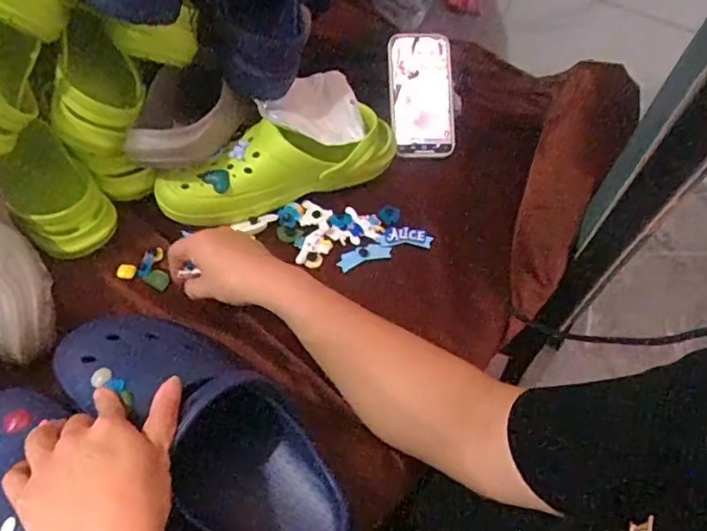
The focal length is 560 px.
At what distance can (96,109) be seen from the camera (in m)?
0.59

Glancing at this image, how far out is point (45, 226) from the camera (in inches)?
23.02

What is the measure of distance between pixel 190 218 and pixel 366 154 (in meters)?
0.22

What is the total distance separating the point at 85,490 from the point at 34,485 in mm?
42

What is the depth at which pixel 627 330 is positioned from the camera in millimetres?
1544

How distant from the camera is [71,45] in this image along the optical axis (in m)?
0.59

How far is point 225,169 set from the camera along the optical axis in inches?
24.50

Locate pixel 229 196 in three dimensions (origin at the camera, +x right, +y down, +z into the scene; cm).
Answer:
(-13.7, -7.6, 61.7)

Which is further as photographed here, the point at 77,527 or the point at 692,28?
the point at 692,28

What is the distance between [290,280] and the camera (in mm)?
505

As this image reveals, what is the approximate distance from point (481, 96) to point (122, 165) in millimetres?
473

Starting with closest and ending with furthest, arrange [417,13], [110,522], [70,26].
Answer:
1. [110,522]
2. [70,26]
3. [417,13]

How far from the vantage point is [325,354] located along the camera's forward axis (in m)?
0.49

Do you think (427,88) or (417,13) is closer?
(427,88)

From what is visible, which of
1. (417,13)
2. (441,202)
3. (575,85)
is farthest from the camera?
(417,13)

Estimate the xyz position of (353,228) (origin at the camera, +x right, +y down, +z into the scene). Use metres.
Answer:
(0.000, -0.042, 0.642)

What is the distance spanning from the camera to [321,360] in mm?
492

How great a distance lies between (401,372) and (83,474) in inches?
9.88

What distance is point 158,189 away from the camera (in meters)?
0.61

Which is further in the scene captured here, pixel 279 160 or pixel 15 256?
pixel 279 160

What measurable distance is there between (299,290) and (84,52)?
359 millimetres

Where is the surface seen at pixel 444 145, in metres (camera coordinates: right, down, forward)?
(0.120, -0.158, 0.734)

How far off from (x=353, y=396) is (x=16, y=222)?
1.266ft
